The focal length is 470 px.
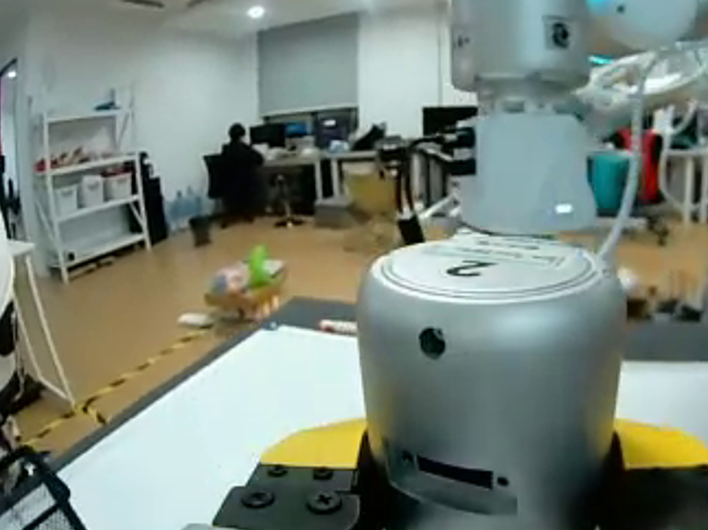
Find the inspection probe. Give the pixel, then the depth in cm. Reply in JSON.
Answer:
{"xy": [492, 342], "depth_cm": 6.5}

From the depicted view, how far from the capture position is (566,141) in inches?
10.31

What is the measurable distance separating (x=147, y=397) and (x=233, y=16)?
17.967 ft

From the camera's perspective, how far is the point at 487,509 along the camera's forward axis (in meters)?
0.07

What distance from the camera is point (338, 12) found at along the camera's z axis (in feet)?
16.84

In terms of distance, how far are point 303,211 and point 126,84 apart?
8.649ft

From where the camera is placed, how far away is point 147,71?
466.0cm

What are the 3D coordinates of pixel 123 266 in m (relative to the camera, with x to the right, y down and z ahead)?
(-2.282, 0.058, 4.148)

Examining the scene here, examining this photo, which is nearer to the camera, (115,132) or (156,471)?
(156,471)

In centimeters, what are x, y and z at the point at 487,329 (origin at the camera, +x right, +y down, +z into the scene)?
(1.9, 1.0, 6.5)

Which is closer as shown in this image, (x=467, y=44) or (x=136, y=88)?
(x=467, y=44)

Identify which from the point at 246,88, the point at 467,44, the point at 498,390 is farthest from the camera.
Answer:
the point at 246,88

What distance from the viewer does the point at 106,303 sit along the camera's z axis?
10.447 ft

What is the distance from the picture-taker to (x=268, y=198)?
5.58 meters

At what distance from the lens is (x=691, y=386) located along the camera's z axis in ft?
1.19

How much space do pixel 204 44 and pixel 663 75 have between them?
218.09 inches

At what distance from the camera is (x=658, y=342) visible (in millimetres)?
459

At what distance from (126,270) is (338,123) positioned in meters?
3.06
